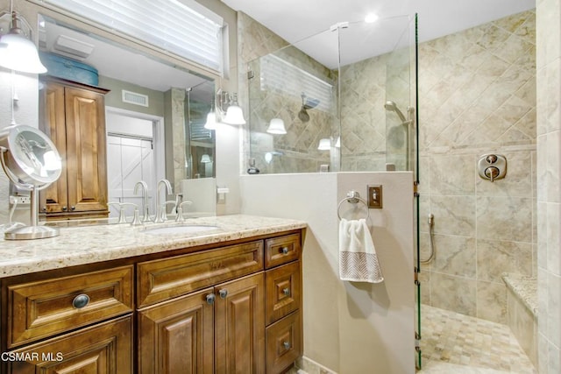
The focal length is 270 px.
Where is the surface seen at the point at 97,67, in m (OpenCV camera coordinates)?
(-0.99, -0.65, 1.45)

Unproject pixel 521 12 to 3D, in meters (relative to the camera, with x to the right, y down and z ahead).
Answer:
(1.90, -1.37, 2.11)

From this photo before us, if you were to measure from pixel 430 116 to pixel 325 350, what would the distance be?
2202 mm

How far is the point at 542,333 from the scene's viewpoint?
129 cm

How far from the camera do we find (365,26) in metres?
2.04

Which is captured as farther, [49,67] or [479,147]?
[479,147]

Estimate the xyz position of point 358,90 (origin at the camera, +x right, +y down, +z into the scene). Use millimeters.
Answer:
(770, -957, 2666)

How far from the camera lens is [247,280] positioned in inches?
51.6

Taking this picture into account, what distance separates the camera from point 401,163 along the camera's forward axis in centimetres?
159

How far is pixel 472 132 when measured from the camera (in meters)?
2.30

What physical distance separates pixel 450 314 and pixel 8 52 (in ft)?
11.0

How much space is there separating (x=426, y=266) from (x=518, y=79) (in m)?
1.73

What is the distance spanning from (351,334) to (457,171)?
1.73 m

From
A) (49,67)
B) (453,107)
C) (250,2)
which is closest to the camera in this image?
(49,67)

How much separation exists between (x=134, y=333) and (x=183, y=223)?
0.79 m

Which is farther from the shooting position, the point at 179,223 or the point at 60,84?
the point at 179,223

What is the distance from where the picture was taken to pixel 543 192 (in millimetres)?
1249

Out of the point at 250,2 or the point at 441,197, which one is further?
the point at 441,197

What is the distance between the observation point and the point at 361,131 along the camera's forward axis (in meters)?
2.63

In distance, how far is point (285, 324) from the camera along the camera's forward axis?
59.9 inches

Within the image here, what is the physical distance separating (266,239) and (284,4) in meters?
1.80

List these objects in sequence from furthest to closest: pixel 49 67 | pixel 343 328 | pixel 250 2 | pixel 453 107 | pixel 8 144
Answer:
pixel 453 107 > pixel 250 2 > pixel 343 328 > pixel 49 67 > pixel 8 144

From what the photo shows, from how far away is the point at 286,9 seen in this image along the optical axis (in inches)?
83.1
